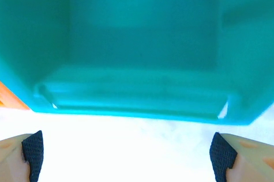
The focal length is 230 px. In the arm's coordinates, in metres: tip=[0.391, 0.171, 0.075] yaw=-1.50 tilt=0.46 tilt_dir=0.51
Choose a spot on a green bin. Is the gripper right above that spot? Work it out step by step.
Green bin: pixel (15, 5)
Spot straight below the gripper: (136, 124)
Gap right in the picture ≈ -0.049 m
Gap up in the picture ≈ 0.059 m
Picture right, in the arm's axes = (cos(yaw), sin(yaw)) = (cos(-1.50), sin(-1.50)) = (0.071, -0.997)
Picture up, in the arm's axes = (-sin(yaw), cos(yaw)) = (0.997, 0.071)
Move = gap right × picture right + gap up × picture up = -0.049 × (0.071, -0.997) + 0.059 × (0.997, 0.071) = (0.055, 0.053) m
Goal = tip + move = (0.391, 0.171) + (0.055, 0.053) = (0.446, 0.224) m
Length of the move = √(0.055² + 0.053²) = 0.076 m
Lined up (within 0.02 m)? 0.076 ≥ 0.02, so no
